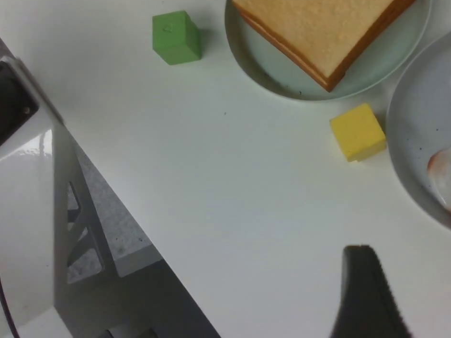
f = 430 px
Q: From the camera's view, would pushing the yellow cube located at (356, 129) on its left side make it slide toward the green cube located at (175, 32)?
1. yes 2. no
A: 2. no
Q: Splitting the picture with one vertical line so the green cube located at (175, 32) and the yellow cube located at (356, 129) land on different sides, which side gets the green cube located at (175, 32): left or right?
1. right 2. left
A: 2. left
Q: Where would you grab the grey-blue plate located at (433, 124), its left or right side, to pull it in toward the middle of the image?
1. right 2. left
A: 2. left
